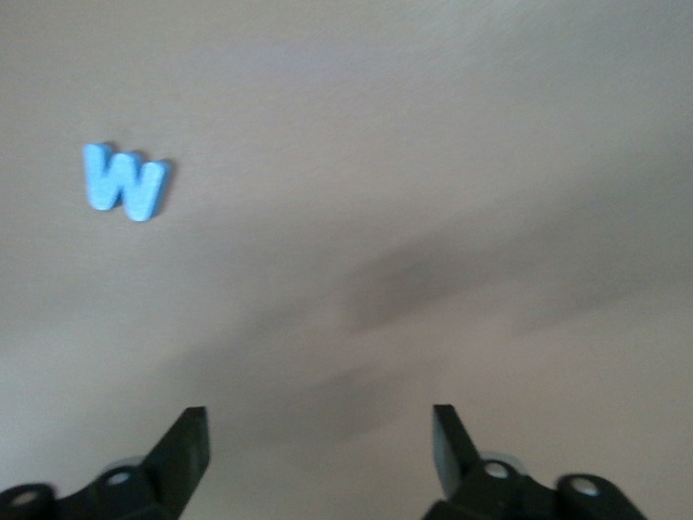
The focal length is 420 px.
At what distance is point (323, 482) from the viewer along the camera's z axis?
25.9 cm

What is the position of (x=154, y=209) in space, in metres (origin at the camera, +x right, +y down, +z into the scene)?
(-0.097, -0.026, 0.208)

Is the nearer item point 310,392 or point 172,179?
point 172,179

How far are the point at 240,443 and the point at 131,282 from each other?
0.116 metres

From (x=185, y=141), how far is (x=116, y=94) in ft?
0.123

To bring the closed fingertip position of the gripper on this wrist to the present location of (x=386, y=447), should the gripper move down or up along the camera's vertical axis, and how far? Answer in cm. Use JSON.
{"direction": "down", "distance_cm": 5.0}

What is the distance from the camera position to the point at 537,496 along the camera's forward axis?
10.2 centimetres

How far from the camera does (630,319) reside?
0.679 feet

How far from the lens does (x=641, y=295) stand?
0.203 metres

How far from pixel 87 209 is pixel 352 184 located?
0.138m

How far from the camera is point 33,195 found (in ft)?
0.701

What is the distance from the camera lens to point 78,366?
0.247 m

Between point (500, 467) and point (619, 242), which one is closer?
point (500, 467)

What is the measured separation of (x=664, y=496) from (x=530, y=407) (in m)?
0.099

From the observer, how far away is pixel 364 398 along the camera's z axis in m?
0.236

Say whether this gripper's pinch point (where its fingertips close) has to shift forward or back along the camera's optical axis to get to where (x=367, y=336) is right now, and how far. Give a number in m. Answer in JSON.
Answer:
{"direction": "forward", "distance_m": 0.059}

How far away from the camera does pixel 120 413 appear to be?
0.256 meters

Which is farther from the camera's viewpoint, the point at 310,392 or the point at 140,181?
the point at 310,392

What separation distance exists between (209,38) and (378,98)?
0.258 ft

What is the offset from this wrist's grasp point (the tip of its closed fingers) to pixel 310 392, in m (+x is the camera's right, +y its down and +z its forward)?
(-0.011, 0.015, 0.074)

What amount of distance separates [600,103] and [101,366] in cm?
29.3

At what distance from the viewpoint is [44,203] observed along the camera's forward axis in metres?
0.214

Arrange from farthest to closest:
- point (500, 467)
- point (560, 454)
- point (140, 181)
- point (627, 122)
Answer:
point (560, 454) → point (140, 181) → point (627, 122) → point (500, 467)

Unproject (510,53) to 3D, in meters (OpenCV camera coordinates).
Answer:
(0.068, -0.087, 0.174)

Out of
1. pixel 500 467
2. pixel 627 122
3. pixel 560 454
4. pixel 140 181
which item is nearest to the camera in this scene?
pixel 500 467

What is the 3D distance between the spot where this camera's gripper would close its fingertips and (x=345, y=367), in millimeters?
67

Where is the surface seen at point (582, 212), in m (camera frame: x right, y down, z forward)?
(0.108, -0.023, 0.193)
